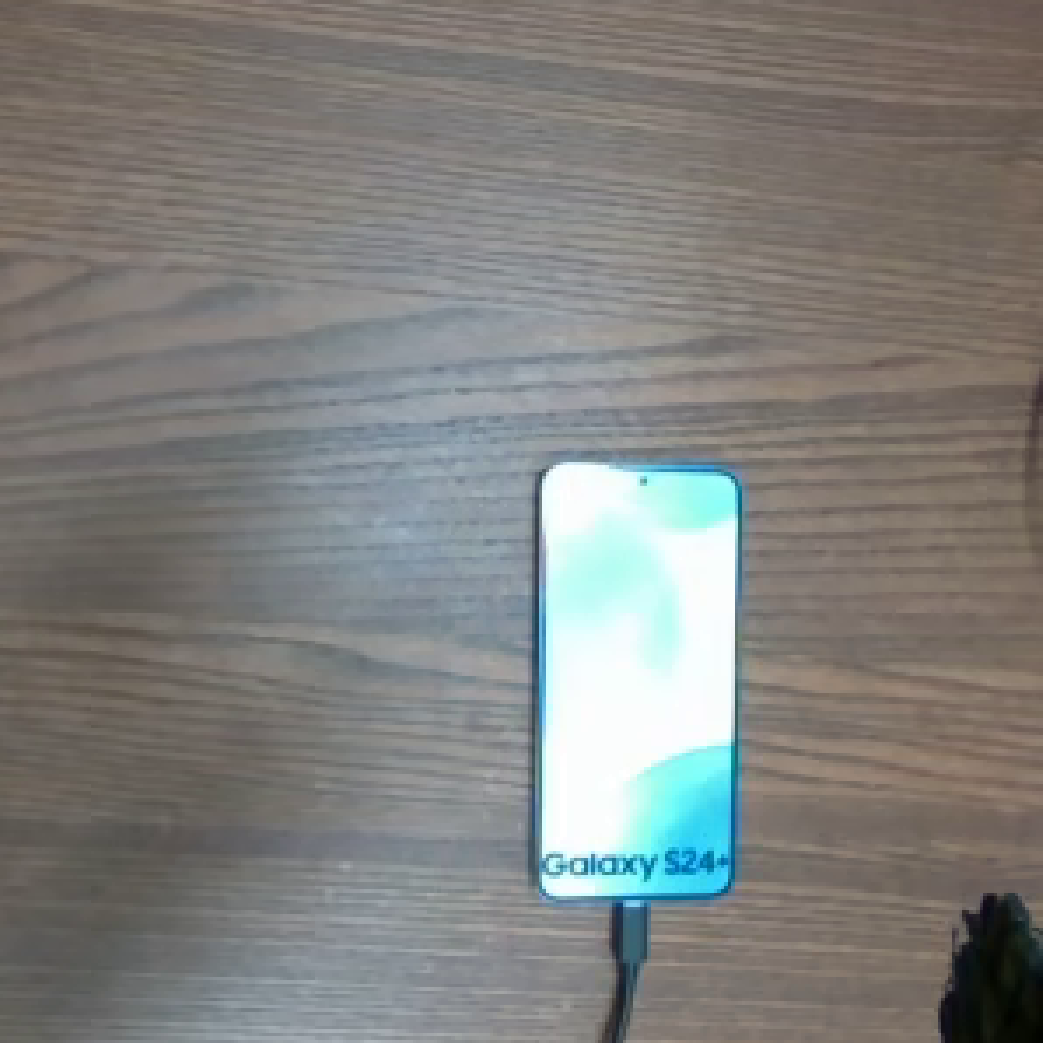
<question>What's the real length of the phone near (x=642, y=523), longest dimension? Reply in plain English.</question>
<answer>I'd say 16 cm.</answer>
<question>depth from camera for the phone near (x=642, y=523)
Reply in plain English.</question>
<answer>Approximately 42 cm.</answer>
<question>Estimate the phone near (x=642, y=523)'s real width, not how big it looks in the image. Reply in plain English.</question>
<answer>About 7 cm, judging by the image.</answer>
